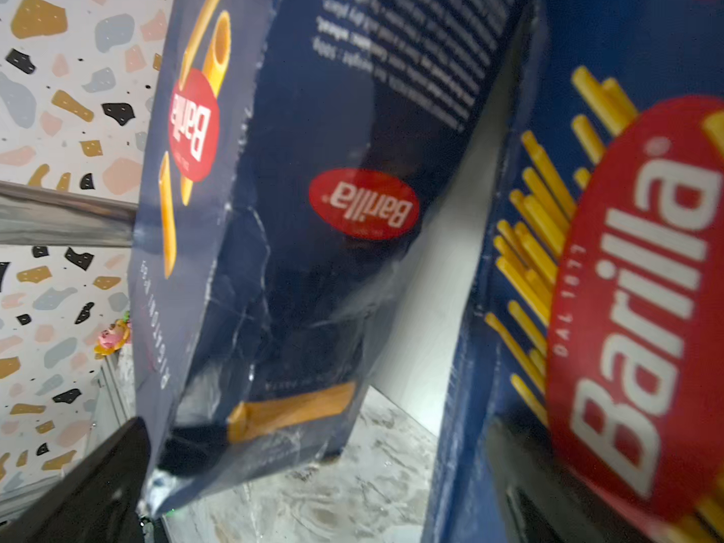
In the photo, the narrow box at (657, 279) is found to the right of the gripper.
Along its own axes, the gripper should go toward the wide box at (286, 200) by 0.008 metres left and 0.059 metres up.
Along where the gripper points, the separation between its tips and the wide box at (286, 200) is 0.013 metres.
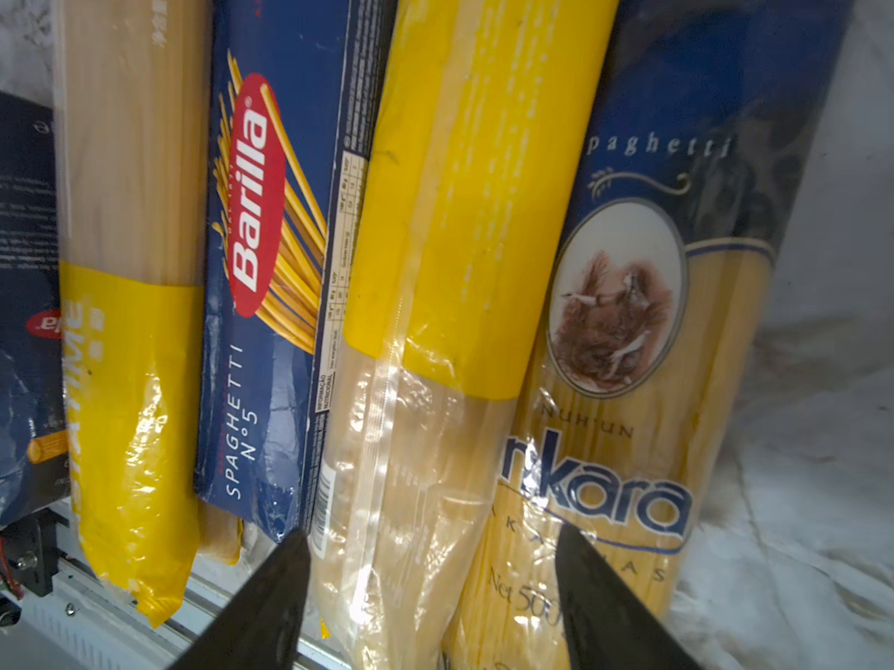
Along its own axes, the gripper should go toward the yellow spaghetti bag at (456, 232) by 0.006 metres right and 0.062 metres up.
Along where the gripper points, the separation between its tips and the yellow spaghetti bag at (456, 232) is 0.052 metres.
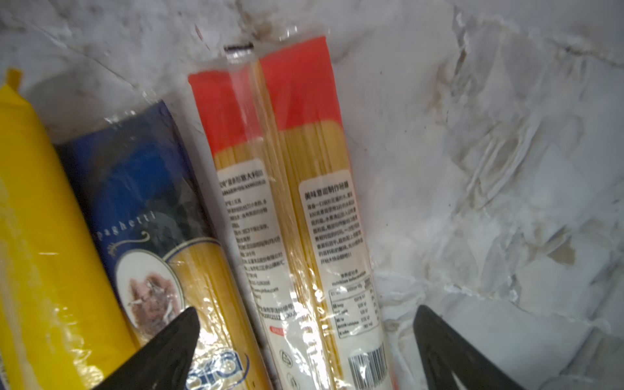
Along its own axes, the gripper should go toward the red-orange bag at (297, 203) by 0.007 metres left and 0.024 metres up.
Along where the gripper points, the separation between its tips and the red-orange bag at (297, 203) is 0.053 metres.
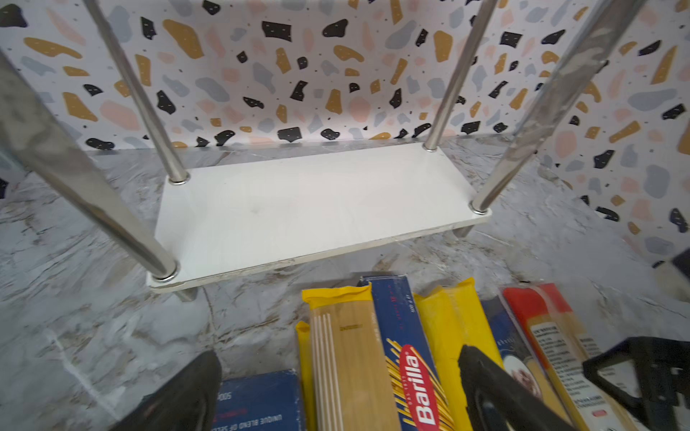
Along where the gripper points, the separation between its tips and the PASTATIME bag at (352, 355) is 0.113 metres.
